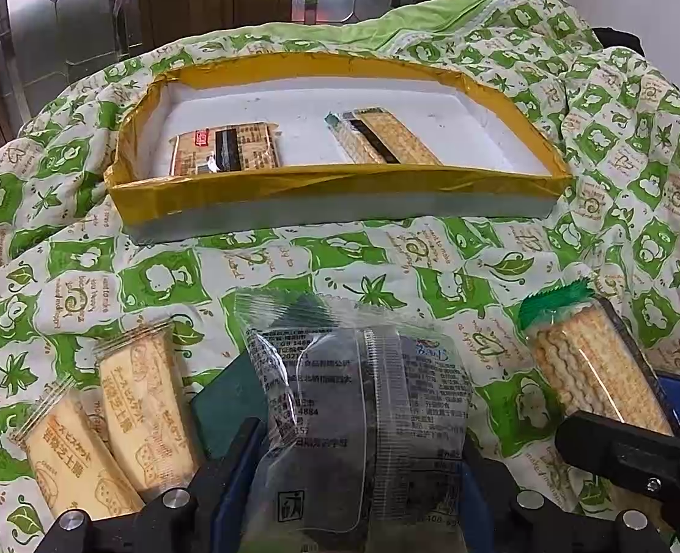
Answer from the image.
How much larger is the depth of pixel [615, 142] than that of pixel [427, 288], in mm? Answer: About 88 mm.
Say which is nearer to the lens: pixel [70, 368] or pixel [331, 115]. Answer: That would be pixel [70, 368].
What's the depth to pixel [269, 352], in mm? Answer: It's roughly 100 mm from the lens.
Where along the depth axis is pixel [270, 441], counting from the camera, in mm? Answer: Looks like 85 mm.
